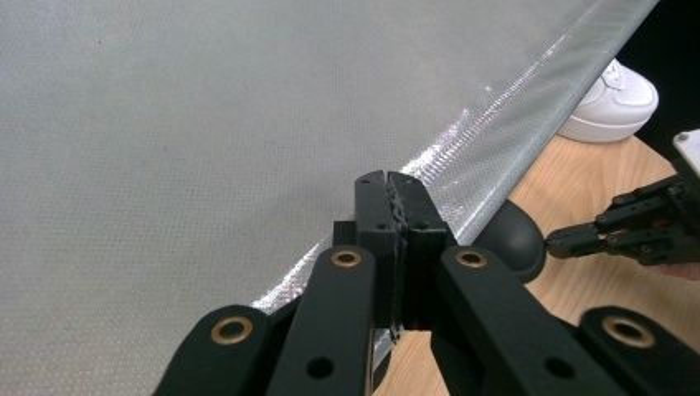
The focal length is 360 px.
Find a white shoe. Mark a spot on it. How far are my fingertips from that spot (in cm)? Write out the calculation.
Where the fingertips would meet: at (382, 204), depth ≈ 11.2 cm
White shoe: at (618, 104), depth ≈ 41.2 cm
Ahead = object depth - fingertip depth = 41.2 - 11.2 = 30.0 cm
Right of the fingertips ≈ 30.1 cm
Down from the fingertips ≈ -11.0 cm
Distance = √(ahead² + right² + down²) = √(30.0² + 30.1² + (-11.0)²) = 43.9 cm
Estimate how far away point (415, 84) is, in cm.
20.6
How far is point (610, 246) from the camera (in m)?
0.300
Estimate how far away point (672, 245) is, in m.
0.268
